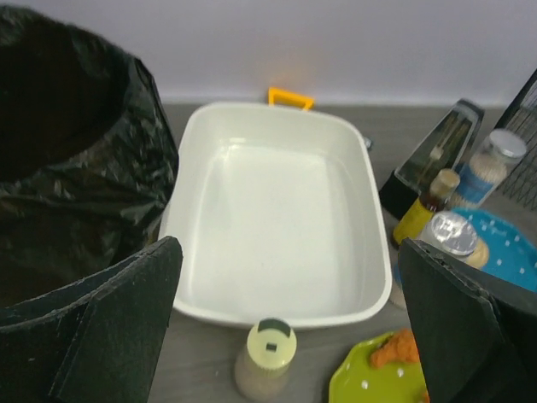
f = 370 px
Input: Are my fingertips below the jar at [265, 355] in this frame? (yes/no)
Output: no
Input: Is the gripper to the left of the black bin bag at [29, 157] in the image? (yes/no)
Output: no
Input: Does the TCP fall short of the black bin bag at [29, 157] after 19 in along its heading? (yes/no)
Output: no
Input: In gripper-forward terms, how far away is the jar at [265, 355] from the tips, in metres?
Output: 0.024 m
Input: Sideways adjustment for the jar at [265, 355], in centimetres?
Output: left by 2.9 cm
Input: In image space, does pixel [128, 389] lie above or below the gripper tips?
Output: below
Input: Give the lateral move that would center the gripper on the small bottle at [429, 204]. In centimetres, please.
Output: right by 17.2 cm
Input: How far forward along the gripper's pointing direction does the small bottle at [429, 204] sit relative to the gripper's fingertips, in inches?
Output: 8.9 in
